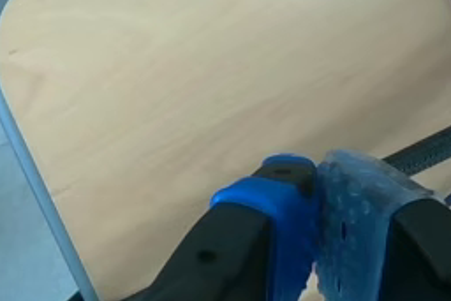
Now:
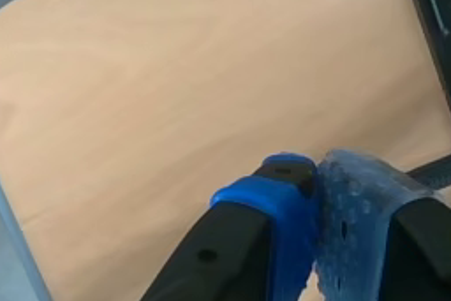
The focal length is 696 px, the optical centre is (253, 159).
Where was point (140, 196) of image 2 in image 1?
[173, 164]
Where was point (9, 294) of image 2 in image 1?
[0, 299]
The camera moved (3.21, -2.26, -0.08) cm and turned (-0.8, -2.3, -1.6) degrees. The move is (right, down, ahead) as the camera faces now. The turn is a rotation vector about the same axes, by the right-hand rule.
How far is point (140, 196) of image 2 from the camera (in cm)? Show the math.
Match in image 1: (173, 164)
Lens distortion: small
Without the rotation = (173, 164) rotated by (0.8, 2.3, 1.6) degrees = (201, 152)
Parallax in x = 201 − 140 = 61 px
Pixels from centre = 201 − 253 = -52 px
Depth = (focal length × move right − pixels from centre × move ahead) ÷ parallax = (696 × 3.21 − (-52) × (-0.08)) ÷ 61 = (2234.16 − 4.16) ÷ 61 = 2230 ÷ 61 = 36.6 cm
